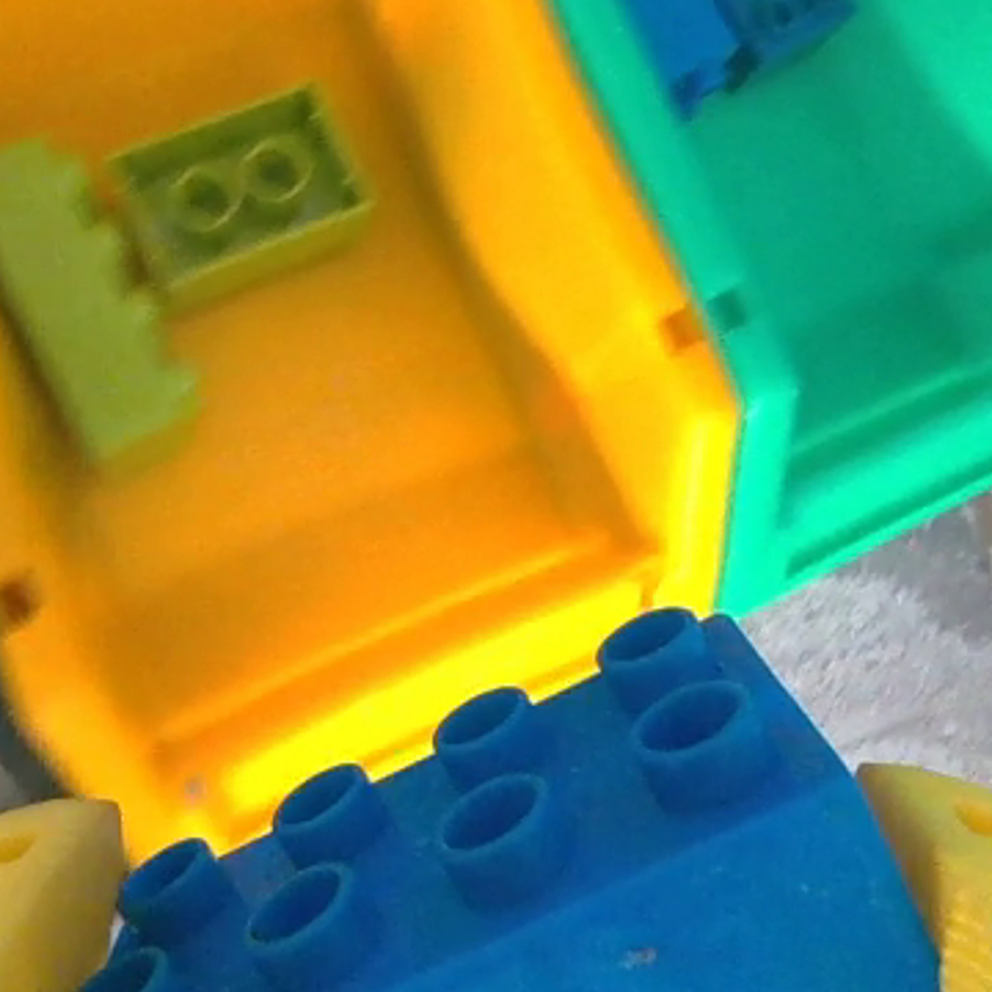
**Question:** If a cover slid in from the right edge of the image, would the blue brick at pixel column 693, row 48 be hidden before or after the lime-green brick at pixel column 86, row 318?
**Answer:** before

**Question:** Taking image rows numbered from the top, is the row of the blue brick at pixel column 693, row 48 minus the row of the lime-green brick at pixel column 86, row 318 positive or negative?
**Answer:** negative

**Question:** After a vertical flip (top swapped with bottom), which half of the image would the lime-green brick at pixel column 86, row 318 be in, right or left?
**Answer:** left

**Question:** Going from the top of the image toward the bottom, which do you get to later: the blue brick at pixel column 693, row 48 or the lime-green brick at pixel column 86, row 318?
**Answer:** the lime-green brick

